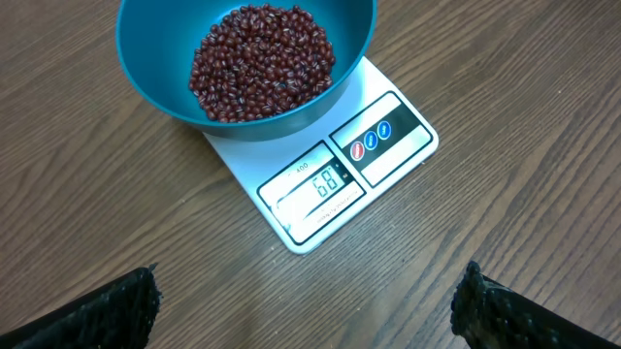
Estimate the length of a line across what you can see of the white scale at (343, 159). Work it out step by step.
True size ≈ 15.1 cm
Edge pixels: (251, 198), (396, 88)
Apparent size = √((396 - 251)² + (198 - 88)²) = 182 px
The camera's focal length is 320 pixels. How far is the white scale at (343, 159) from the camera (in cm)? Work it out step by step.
Distance = focal length × true size / apparent size = 320 × 15.1 / 182 = 26.5 cm
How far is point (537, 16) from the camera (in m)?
0.307
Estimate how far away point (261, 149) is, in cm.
25.6
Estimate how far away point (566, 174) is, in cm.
25.7
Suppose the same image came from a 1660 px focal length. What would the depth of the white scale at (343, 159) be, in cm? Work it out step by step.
Distance = focal length × true size / apparent size = 1660 × 15.1 / 182 = 137.7 cm
